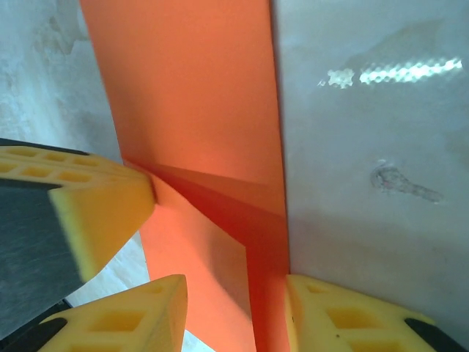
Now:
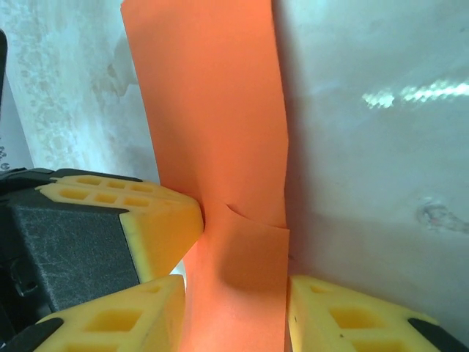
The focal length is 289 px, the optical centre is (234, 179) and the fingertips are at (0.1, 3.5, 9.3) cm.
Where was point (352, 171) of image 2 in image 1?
[310, 134]
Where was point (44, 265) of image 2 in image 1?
out of view
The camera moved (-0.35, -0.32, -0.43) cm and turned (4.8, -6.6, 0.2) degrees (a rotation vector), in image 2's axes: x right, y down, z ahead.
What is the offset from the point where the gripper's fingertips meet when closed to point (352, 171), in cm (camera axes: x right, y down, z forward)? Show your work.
Same point in image 1: (310, 134)
Lens distortion: small
Corrected for the turn = (310, 134) rotated by (-4.8, 6.6, -0.2) degrees = (346, 157)
Disparity in y = 157 − 171 = -14 px
Pixels from centre = 157 − 179 = -22 px
Depth = (focal length × move down − pixels from centre × move ahead) / disparity = (289 × (-0.32) − (-22) × (-0.43)) / (-14) = (-92.48 − 9.46) / (-14) = -101.94 / (-14) = 7.3 cm
Right of the camera = (x − centre x) × depth / focal length = (352 − 234) × 7.3 / 289 = 3.0 cm
Down from the camera = (y − centre y) × depth / focal length = (171 − 179) × 7.3 / 289 = -0.2 cm
Offset = (right, down, depth) − fingertips = (3.0, -0.2, 7.3) − (0.1, 3.5, 9.3) = (2.9, -3.7, -2.0) cm
Between the fingers? no
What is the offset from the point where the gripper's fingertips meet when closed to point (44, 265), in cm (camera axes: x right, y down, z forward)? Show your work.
Same point in image 1: out of view, so can't triangulate
Depth by eye ≈ 9.2 cm
Right of the camera = (x − centre x) × depth / focal length = (44 − 234) × 9.2 / 289 = -6.0 cm
Down from the camera = (y − centre y) × depth / focal length = (265 − 179) × 9.2 / 289 = 2.7 cm
Offset = (right, down, depth) − fingertips = (-6.0, 2.7, 9.2) − (0.1, 3.5, 9.3) = (-6.1, -0.8, -0.1) cm
Between the fingers? no
